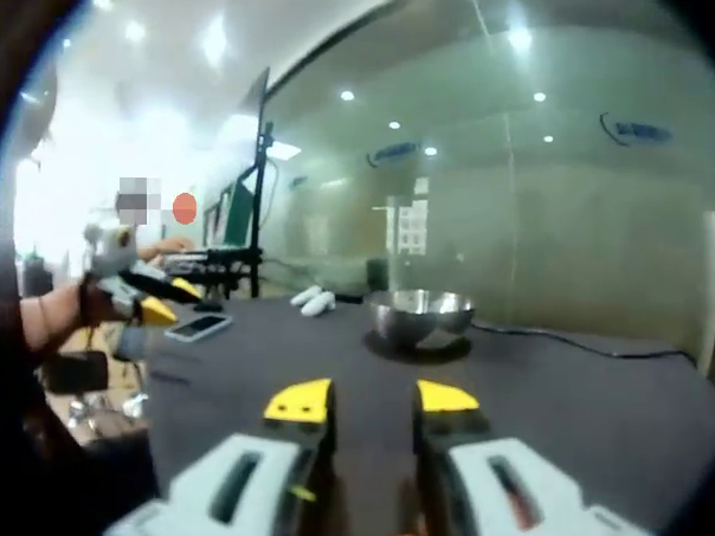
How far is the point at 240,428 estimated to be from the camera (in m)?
0.18

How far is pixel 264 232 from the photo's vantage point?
1647 millimetres

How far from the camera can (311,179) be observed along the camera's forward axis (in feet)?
3.87

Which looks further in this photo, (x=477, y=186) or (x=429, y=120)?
(x=429, y=120)

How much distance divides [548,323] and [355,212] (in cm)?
77.4

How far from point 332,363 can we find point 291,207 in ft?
3.74

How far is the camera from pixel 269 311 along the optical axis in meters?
0.65

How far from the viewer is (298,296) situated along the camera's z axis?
2.421 ft

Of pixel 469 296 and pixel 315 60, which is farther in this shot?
pixel 315 60

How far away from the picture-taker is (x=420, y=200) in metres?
0.75

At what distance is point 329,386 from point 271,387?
21.8cm

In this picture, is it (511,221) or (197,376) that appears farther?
(511,221)

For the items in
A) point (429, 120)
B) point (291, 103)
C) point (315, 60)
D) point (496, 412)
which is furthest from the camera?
point (291, 103)

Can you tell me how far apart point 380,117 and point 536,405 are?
99.5 cm

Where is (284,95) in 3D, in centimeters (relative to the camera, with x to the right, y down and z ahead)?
(-58.7, -132.8, 152.3)

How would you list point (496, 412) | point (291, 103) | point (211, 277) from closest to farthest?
point (496, 412) → point (291, 103) → point (211, 277)

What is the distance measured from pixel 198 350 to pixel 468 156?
79.6cm

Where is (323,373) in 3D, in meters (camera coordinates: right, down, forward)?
(-0.049, 0.148, 0.326)

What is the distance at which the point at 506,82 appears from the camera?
47.8 centimetres

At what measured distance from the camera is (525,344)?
1.309 ft

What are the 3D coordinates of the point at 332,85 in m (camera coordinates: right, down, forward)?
(-0.155, -0.981, 1.073)

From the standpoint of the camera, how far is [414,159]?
747mm

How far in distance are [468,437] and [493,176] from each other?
675 mm
